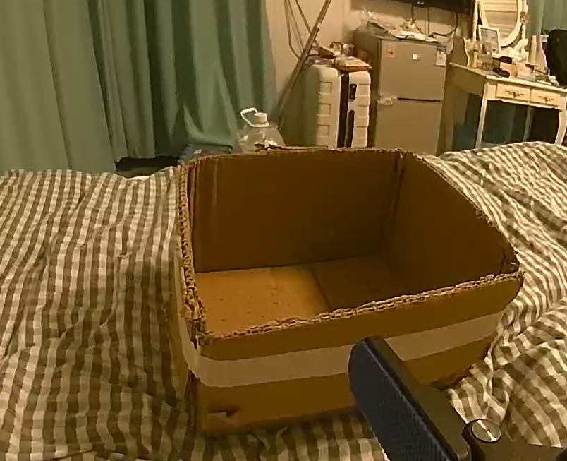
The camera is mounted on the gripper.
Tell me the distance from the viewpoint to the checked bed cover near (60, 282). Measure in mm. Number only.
453
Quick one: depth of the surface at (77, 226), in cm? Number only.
54.0
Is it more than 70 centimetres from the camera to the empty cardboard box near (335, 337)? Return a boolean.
false
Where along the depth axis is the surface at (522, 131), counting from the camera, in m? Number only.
2.622
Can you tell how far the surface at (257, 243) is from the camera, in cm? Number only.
50.1
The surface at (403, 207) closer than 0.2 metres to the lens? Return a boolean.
false
